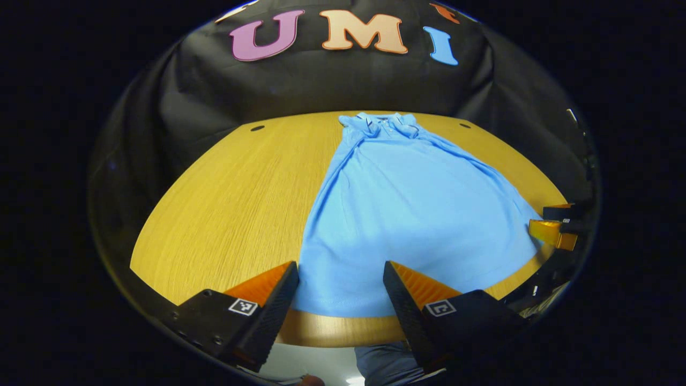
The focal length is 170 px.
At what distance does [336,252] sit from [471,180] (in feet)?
0.868

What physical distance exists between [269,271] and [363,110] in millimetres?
700

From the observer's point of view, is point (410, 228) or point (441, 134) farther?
point (441, 134)

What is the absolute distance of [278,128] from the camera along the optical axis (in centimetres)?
47.9

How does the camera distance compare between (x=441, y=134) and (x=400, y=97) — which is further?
(x=400, y=97)

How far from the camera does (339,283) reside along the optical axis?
0.140m

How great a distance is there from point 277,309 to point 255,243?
110 mm

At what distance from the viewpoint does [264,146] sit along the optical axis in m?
0.379

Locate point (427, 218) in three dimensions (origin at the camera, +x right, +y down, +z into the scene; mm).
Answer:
(103, 31, 187)

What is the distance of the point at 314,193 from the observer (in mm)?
234

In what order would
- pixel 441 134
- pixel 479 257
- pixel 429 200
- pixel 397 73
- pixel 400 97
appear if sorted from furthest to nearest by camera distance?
pixel 400 97 → pixel 397 73 → pixel 441 134 → pixel 429 200 → pixel 479 257

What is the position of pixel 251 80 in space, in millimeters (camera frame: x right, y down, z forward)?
(-350, -504, 438)

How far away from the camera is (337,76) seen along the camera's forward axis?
49.6cm

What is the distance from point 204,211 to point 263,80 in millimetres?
587

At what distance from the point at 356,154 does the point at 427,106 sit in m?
0.587

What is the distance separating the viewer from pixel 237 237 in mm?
176

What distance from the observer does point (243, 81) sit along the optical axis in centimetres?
43.0

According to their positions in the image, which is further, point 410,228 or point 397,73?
point 397,73

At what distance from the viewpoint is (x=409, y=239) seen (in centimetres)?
16.9

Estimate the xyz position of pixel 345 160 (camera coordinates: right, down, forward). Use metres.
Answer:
(0.004, -0.068, 0.284)

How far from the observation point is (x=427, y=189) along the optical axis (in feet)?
0.739

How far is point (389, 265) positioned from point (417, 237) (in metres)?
0.056

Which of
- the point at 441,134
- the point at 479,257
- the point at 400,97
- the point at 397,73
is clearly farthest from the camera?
the point at 400,97
